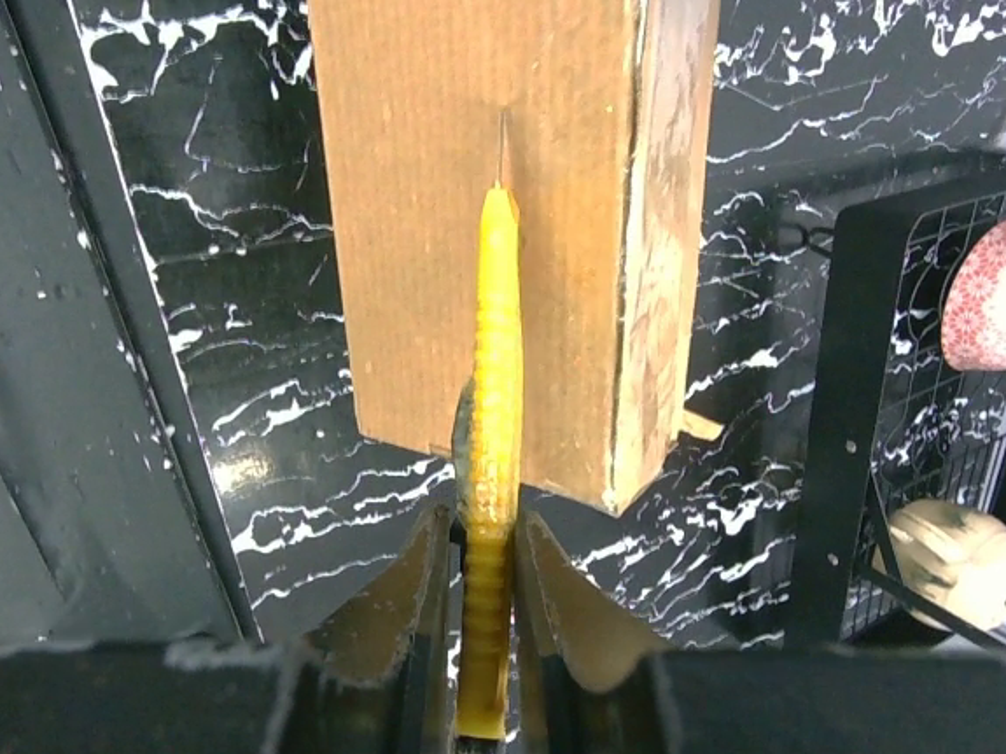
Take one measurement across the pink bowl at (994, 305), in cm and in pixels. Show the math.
Actual size ≈ 10.3 cm
Edge pixels: (992, 230), (992, 370)
Size in pixels = 370 - 230 = 140 px
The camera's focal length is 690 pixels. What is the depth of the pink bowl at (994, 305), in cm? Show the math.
Distance = focal length × actual size / size in pixels = 690 × 10.3 / 140 = 50.8 cm
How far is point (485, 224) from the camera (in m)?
0.142
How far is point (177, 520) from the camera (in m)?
0.317
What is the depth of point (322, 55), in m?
0.178
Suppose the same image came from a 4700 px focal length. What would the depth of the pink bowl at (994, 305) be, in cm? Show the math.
Distance = focal length × actual size / size in pixels = 4700 × 10.3 / 140 = 345.8 cm
